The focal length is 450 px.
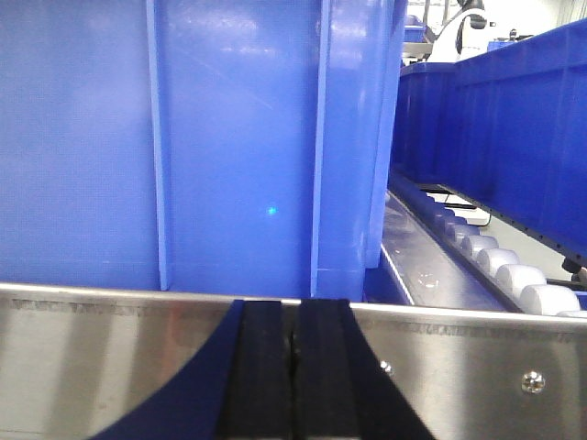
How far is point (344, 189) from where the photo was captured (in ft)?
0.71

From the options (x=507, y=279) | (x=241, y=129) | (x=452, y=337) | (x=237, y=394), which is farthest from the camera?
(x=507, y=279)

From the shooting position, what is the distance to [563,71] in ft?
1.09

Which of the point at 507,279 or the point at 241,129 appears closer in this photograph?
the point at 241,129

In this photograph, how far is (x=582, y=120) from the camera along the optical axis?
311 millimetres

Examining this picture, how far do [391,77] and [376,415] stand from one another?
0.541 feet

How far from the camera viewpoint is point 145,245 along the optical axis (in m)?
0.22

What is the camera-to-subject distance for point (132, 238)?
21.8cm

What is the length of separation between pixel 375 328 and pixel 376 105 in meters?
0.10

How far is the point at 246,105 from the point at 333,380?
0.14m

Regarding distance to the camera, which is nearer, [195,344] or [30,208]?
[195,344]

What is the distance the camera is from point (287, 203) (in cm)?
21.5

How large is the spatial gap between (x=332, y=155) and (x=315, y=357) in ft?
0.44

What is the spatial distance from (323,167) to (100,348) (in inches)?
4.70

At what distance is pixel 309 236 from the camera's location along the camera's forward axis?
21.8 centimetres

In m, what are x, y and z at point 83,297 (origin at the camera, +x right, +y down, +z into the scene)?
(-0.073, 0.037, 0.172)

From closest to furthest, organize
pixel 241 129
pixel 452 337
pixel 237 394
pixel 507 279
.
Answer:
pixel 237 394, pixel 452 337, pixel 241 129, pixel 507 279

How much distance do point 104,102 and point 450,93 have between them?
18.26 inches

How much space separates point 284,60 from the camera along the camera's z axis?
194mm

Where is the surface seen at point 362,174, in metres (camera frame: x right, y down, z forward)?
(0.039, -0.011, 0.216)

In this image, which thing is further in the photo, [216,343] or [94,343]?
[94,343]

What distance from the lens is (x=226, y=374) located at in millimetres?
82

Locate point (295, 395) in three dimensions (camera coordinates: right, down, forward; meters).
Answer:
(0.003, 0.033, 0.077)
